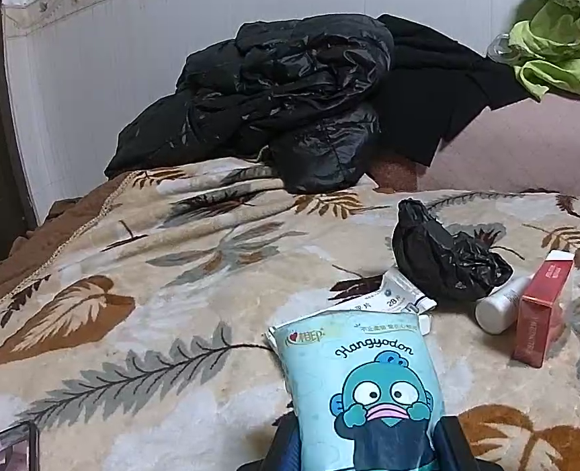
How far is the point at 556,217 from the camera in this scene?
497mm

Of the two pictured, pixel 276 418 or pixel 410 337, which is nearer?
pixel 410 337

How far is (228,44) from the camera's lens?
758 mm

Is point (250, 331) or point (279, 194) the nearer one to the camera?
point (250, 331)

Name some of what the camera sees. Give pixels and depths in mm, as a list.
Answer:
- leaf-patterned blanket (138,345): 315 mm

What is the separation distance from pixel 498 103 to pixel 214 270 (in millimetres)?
561

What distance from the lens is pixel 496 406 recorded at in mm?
214

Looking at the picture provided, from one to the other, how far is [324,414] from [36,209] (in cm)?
115.5

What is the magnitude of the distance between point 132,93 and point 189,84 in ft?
0.973

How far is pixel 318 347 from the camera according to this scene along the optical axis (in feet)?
0.402

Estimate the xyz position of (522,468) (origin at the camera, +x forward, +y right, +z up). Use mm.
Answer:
(167, 121, -121)

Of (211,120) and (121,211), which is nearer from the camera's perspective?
(121,211)

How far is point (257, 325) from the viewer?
308 millimetres

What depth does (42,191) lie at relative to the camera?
3.314 ft

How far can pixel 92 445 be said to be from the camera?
0.219 m

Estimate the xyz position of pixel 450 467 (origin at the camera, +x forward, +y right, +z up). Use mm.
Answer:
(81, 37, -55)

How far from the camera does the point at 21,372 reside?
29.1 centimetres

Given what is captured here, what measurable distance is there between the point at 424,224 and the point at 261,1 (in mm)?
791
